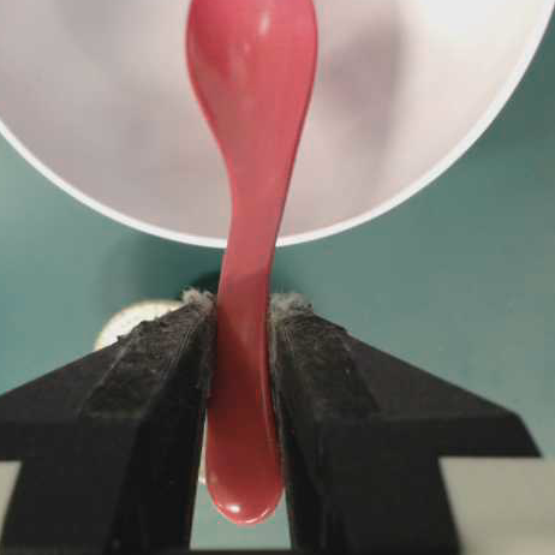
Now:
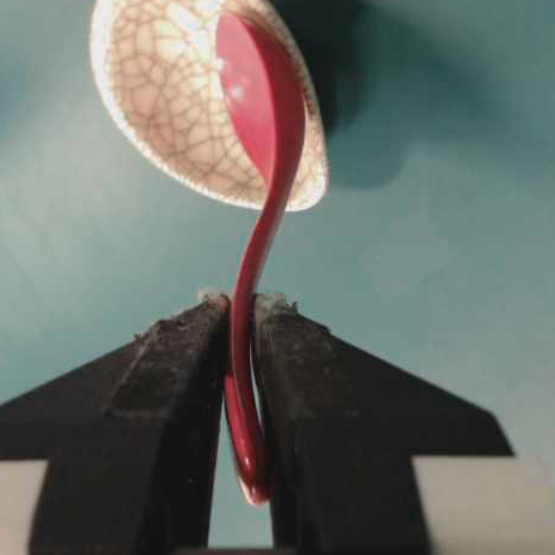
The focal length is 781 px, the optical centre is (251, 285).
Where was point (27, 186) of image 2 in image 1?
out of view
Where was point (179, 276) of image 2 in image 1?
hidden
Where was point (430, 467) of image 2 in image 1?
on the gripper
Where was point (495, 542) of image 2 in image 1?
on the gripper
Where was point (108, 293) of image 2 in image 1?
hidden
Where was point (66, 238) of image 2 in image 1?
hidden
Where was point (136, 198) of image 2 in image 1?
hidden
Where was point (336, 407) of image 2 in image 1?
on the gripper
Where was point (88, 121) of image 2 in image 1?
hidden
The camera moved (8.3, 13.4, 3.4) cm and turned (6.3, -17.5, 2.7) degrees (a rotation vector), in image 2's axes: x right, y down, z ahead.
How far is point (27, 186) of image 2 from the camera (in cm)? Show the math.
In image 1: out of view, so can't triangulate
Depth by eye ≈ 31.5 cm
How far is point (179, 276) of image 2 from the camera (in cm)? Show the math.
In image 1: hidden, so can't triangulate
Depth by eye ≈ 29.4 cm
